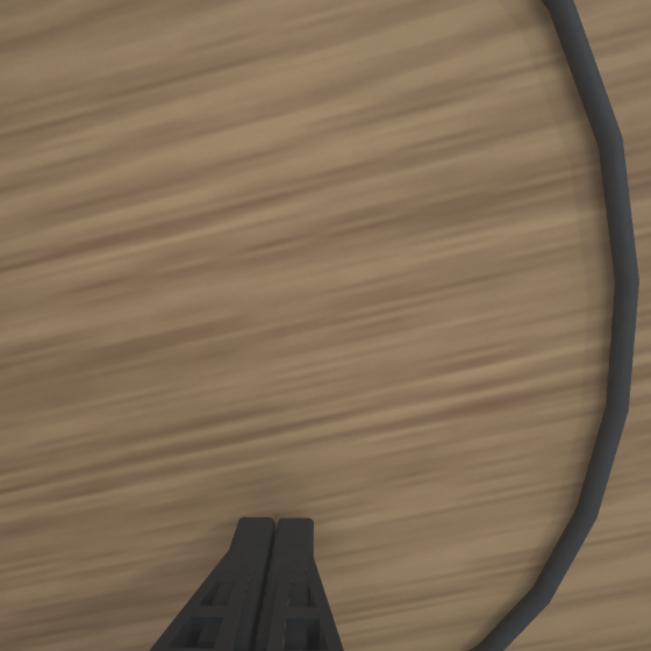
> What distance separates the point at (154, 362) from the camera?
a) 1.1 inches
b) 1.9 inches
c) 6.1 inches
d) 3.4 inches
d)
> The point at (302, 240) is how far from the camera?
a) 7.1 inches
b) 4.8 inches
c) 2.2 inches
d) 3.3 inches
d)
> How far away from the viewer does the point at (626, 644) sit?
a) 0.8 inches
b) 1.7 inches
c) 3.6 inches
d) 0.4 inches
c)
> does the point at (237, 250) sit further than 6 inches away from the lens
a) No
b) Yes
a)
> How far off is the point at (112, 16) from whoever took this picture?
a) 6.9 inches
b) 3.1 inches
c) 2.1 inches
d) 4.6 inches
b)
> How far away does the point at (485, 229) sit from the point where this was shot?
a) 3.2 inches
b) 2.1 inches
a)
> I'm checking: the point at (87, 104) further than 6 inches from the camera?
a) No
b) Yes
a)
